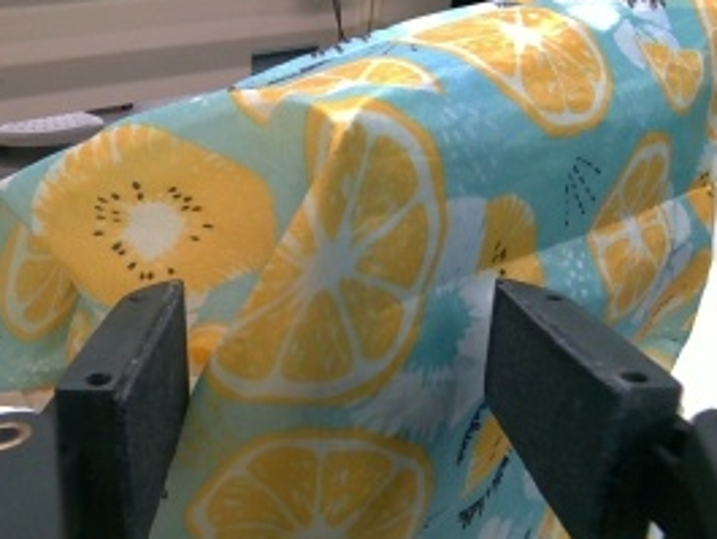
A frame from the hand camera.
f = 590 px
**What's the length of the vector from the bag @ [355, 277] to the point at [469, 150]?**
3.3 centimetres

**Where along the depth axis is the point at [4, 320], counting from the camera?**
14.3 centimetres

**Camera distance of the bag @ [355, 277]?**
9.5 centimetres

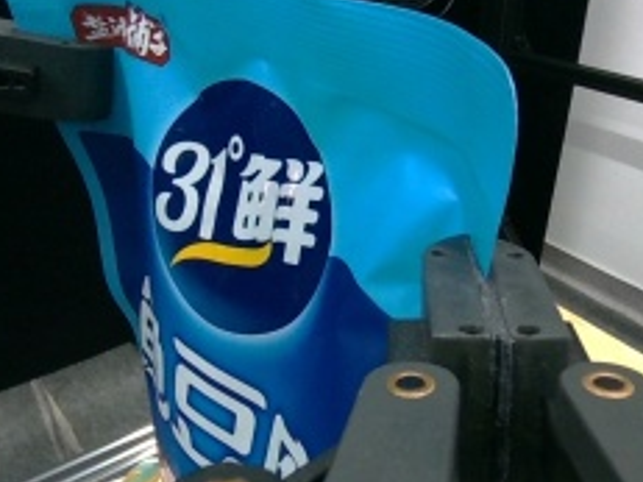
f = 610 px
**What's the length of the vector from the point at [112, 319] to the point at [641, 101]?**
121.8 centimetres

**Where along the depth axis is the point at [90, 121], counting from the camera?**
20.4 centimetres

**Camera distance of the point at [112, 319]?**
142.8 centimetres

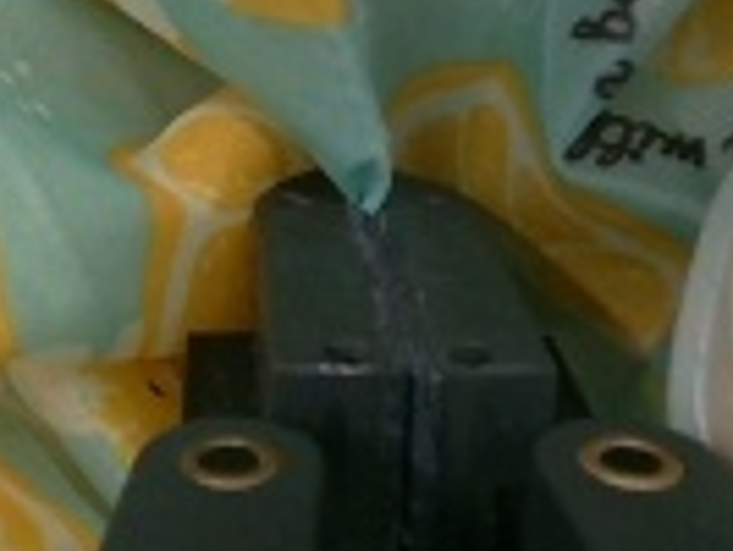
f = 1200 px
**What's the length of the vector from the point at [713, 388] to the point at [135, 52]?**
6.1 centimetres

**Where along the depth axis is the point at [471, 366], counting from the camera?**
8.2 centimetres

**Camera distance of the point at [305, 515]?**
6.7 centimetres

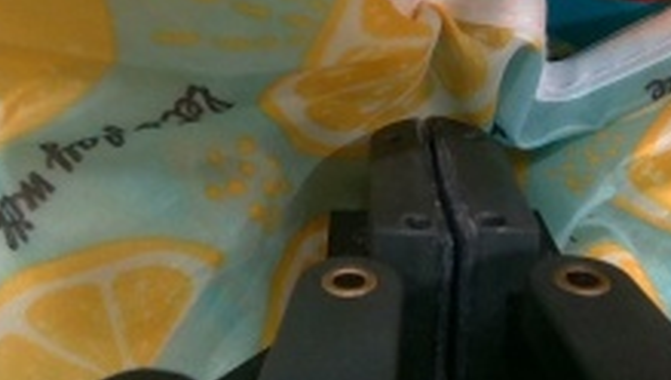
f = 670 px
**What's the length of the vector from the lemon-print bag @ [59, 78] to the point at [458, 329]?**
6.2 centimetres

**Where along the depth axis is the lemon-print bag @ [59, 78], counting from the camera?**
9.0 centimetres

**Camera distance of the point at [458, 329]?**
8.2 centimetres

